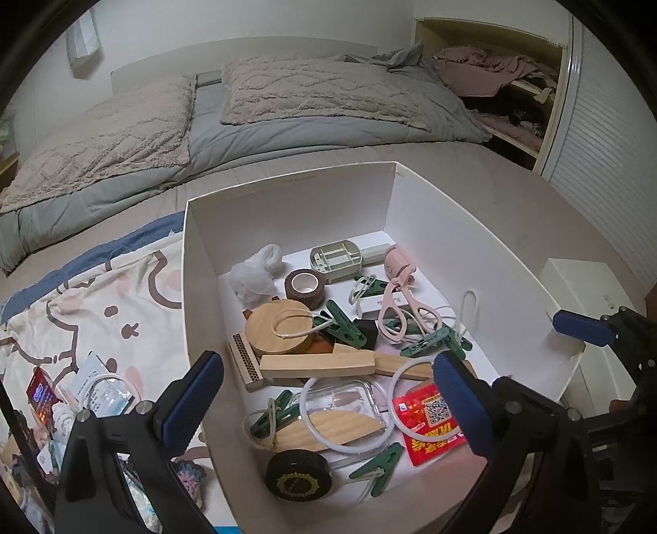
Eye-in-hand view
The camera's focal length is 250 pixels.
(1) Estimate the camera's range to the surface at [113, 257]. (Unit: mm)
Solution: 296
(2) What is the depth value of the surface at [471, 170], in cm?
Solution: 62
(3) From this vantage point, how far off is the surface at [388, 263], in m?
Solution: 0.30
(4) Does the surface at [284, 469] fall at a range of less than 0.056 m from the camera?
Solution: No.
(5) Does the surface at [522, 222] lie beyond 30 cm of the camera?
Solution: Yes.
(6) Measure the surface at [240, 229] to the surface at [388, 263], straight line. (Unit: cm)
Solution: 18
